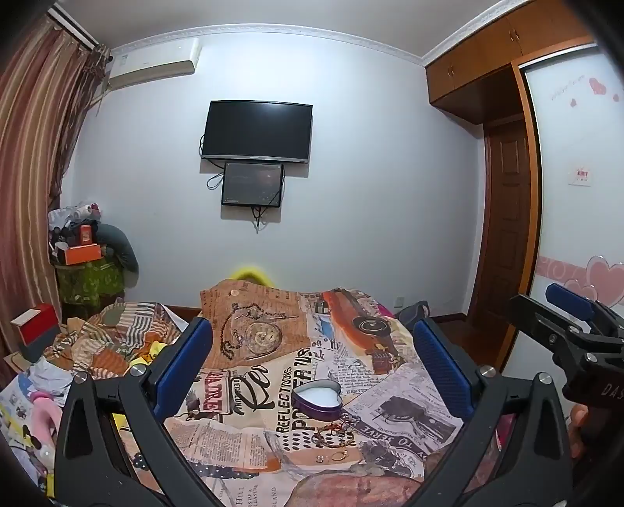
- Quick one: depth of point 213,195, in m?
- In this image, the depth of point 213,195 is roughly 1.52 m.
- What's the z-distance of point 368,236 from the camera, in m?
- Measured from the camera, point 368,236 is 1.77 m away.
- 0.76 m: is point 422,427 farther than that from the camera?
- no
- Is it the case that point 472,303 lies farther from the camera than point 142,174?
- yes
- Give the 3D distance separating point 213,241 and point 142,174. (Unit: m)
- A straight line from point 213,241 to point 142,174 would be 0.79 m long.
